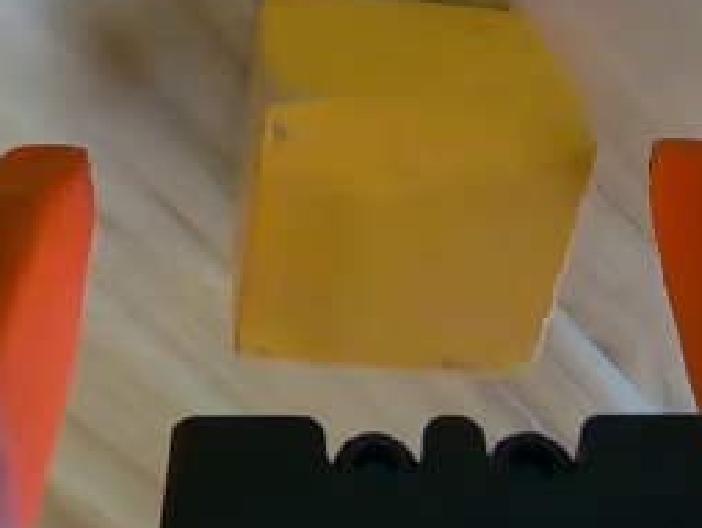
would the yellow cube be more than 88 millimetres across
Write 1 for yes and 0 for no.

0

